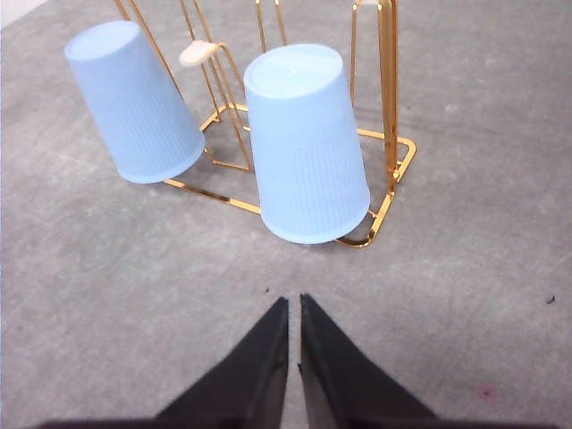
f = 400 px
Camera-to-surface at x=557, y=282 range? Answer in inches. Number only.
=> 10.7
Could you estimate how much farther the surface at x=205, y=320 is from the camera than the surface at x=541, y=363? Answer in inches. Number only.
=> 2.3
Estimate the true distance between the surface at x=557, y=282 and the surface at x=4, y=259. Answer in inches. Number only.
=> 18.1
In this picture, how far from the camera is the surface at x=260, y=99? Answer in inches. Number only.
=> 8.6
